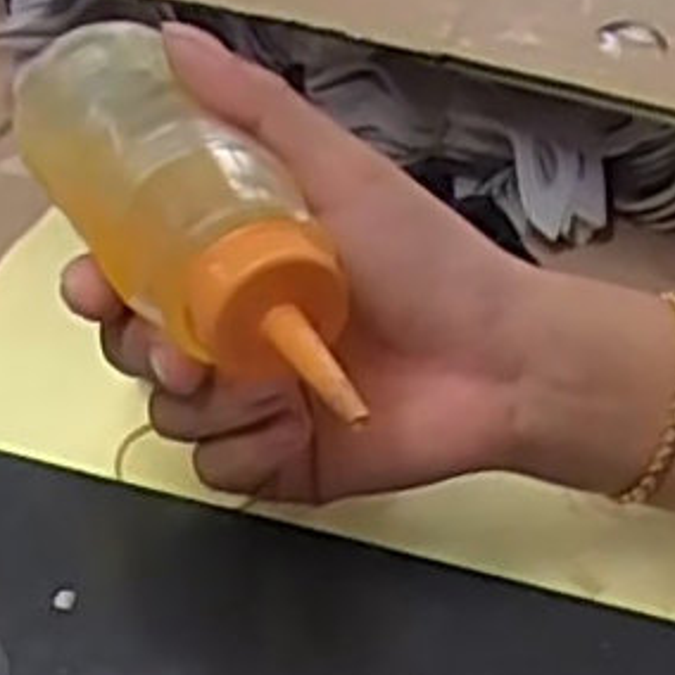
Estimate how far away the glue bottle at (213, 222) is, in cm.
34.1
